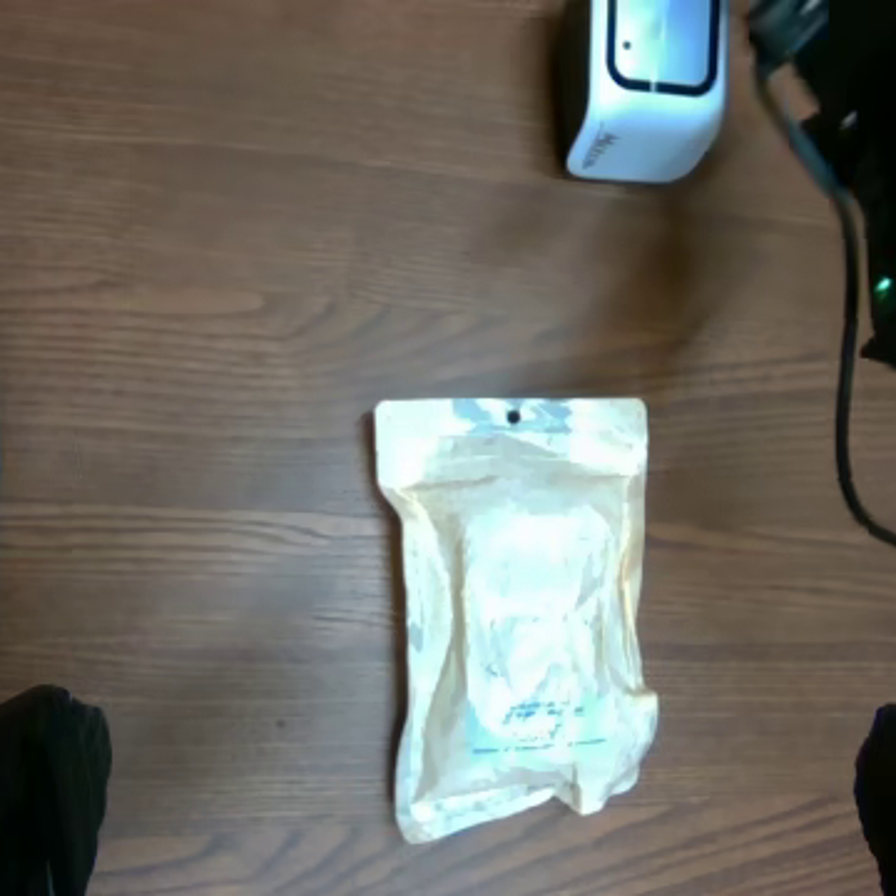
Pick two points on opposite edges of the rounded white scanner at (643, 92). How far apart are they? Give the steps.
True size ≈ 10.2 cm
Edge pixels: (556, 92), (725, 92)
Size in pixels = 725 - 556 = 169 px
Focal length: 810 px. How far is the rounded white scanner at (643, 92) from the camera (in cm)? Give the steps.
Distance = focal length × true size / size in pixels = 810 × 10.2 / 169 = 48.9 cm
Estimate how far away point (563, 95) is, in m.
0.511
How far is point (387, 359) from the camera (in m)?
0.468
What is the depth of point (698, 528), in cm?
50.2
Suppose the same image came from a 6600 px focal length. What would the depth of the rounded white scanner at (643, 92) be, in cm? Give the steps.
Distance = focal length × true size / size in pixels = 6600 × 10.2 / 169 = 398.3 cm
